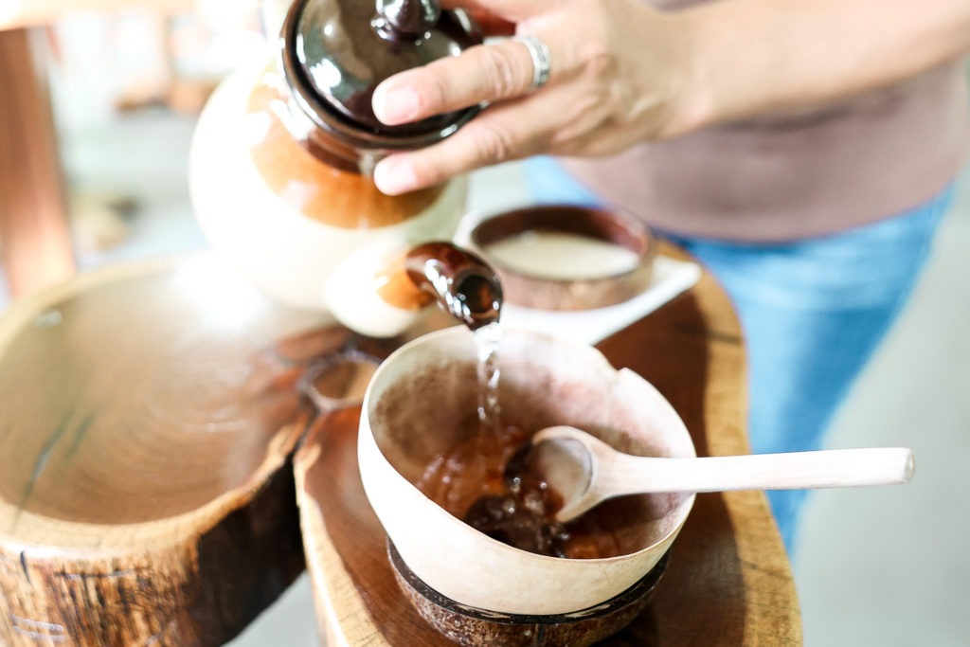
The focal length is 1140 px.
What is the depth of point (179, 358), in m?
0.551
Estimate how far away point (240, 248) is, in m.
0.506
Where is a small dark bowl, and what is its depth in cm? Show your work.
Pixel: (569, 286)
Endpoints: (473, 243), (651, 263)
Apparent size = sqrt((651 - 473)**2 + (263 - 243)**2) = 179 px
Actual size ~ 9.6 cm
Distance from the camera = focal length * actual size / apparent size = 1140 * 9.6 / 179 = 61.1 cm
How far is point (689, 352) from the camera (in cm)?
55.8
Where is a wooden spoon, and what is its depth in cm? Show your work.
Pixel: (723, 473)
Endpoints: (530, 470), (912, 470)
Apparent size = 912 - 530 = 382 px
Actual size ~ 13.8 cm
Distance from the camera = focal length * actual size / apparent size = 1140 * 13.8 / 382 = 41.2 cm
